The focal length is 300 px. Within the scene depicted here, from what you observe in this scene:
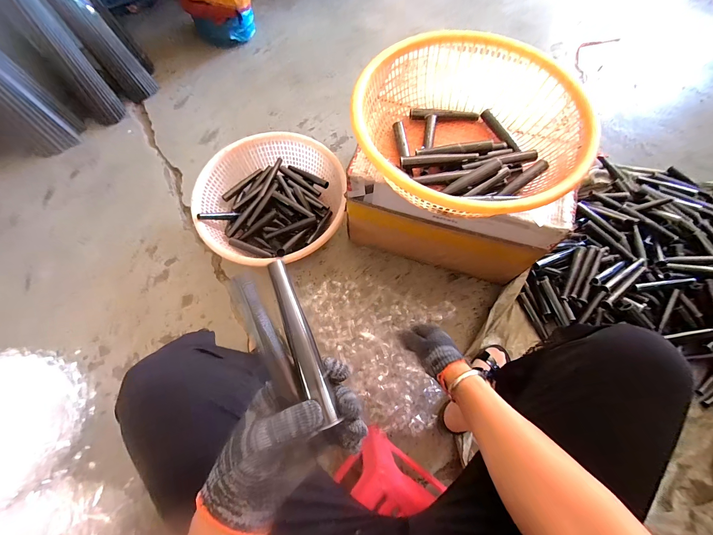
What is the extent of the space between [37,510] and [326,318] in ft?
1.935

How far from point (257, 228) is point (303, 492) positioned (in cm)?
65.1

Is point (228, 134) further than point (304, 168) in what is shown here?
Yes

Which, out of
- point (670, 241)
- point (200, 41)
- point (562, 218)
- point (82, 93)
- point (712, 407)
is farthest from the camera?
point (200, 41)

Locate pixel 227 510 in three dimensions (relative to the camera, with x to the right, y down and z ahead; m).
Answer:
(-0.099, 0.187, 0.230)

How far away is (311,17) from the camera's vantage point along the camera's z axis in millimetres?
1241

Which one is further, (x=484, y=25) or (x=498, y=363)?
(x=484, y=25)

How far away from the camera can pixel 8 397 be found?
595 mm

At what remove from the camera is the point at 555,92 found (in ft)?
1.826

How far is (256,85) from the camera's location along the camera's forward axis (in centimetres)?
110.7

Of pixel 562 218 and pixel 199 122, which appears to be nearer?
pixel 562 218

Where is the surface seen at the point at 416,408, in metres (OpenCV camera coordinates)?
(0.139, 0.328, 0.701)

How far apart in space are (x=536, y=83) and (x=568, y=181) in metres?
0.269

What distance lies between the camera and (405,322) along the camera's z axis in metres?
0.746

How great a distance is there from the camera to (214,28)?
111.9 centimetres

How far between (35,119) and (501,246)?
142.1 cm

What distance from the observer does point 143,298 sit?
0.813 metres

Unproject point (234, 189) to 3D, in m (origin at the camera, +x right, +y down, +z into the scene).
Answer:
(-0.363, -0.234, 0.896)

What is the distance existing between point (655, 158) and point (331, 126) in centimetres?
109.0

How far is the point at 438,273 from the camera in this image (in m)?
0.826

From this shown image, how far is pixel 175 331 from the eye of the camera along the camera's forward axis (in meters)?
0.785

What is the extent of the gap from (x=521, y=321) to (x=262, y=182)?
32.50 inches

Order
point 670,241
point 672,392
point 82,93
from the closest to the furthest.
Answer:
point 672,392, point 670,241, point 82,93
